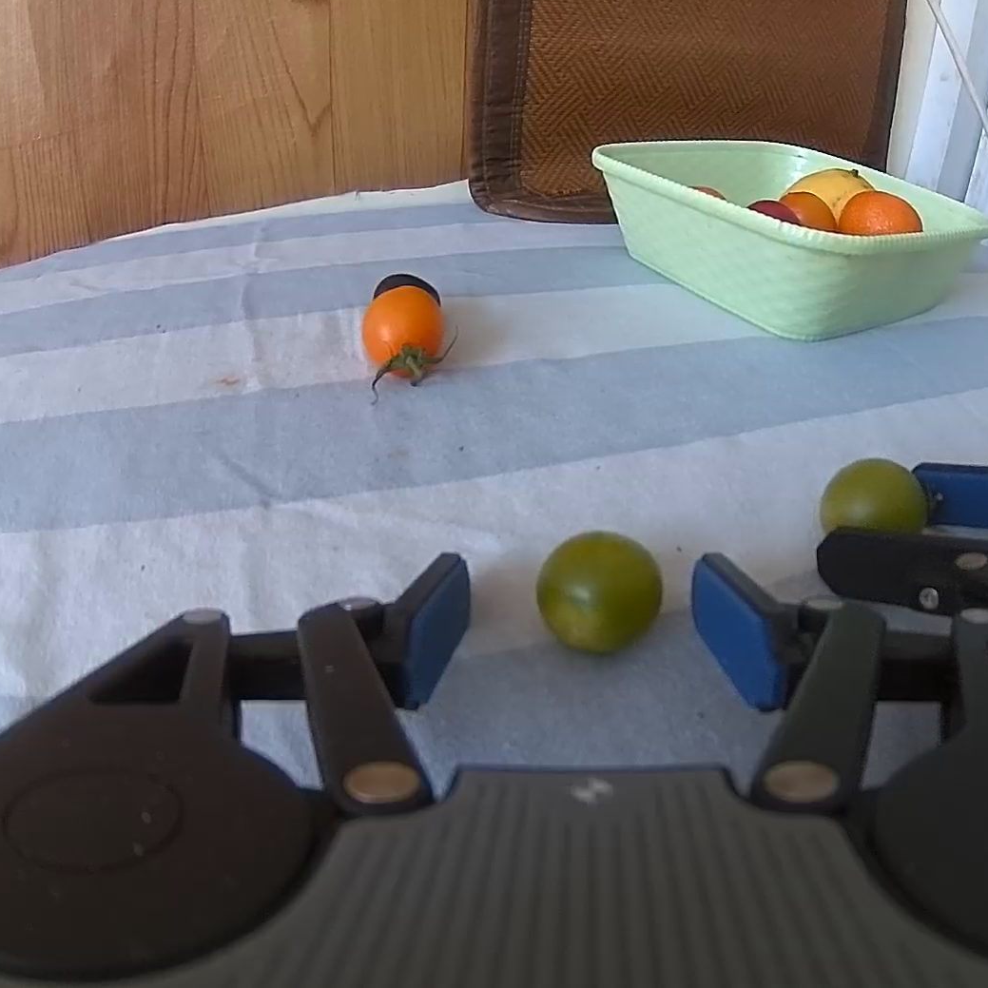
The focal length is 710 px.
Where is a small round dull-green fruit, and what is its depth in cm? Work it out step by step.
Pixel: (602, 582)
Opposite edges: (536, 592), (661, 592)
Apparent size = 661 - 536 = 125 px
True size: about 2.7 cm
Distance from the camera = focal length * true size / apparent size = 710 * 2.7 / 125 = 15.3 cm
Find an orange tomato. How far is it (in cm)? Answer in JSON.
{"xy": [877, 213], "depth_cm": 28.3}
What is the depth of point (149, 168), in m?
0.383
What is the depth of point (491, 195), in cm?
47.0
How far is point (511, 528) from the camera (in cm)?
18.9
